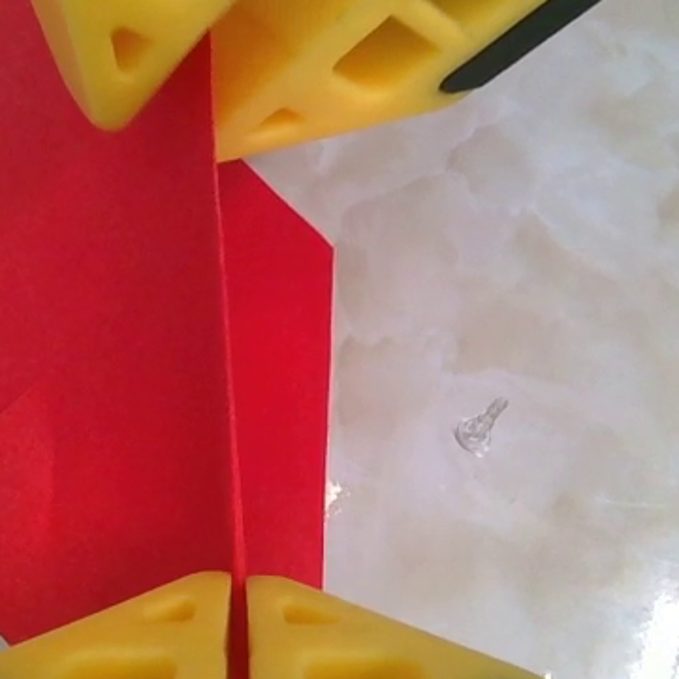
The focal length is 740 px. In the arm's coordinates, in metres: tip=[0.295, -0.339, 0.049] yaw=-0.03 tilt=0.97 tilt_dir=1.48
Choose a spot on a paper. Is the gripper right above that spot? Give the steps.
Paper: pixel (46, 305)
Spot straight below the gripper: (222, 646)
Gap right in the picture ≈ -0.034 m
Gap up in the picture ≈ 0.053 m
Picture right, in the arm's axes = (cos(yaw), sin(yaw)) = (cos(-0.03), sin(-0.03)) = (1.000, -0.030)
Picture up, in the arm's axes = (-sin(yaw), cos(yaw)) = (0.030, 1.000)
Move = gap right × picture right + gap up × picture up = -0.034 × (1.000, -0.030) + 0.053 × (0.030, 1.000) = (-0.032, 0.054) m
New position = tip + move = (0.295, -0.339) + (-0.032, 0.054) = (0.263, -0.285) m
Length of the move = √((-0.032)² + 0.054²) = 0.063 m
Lined up (within 0.02 m)? 0.063 ≥ 0.02, so no
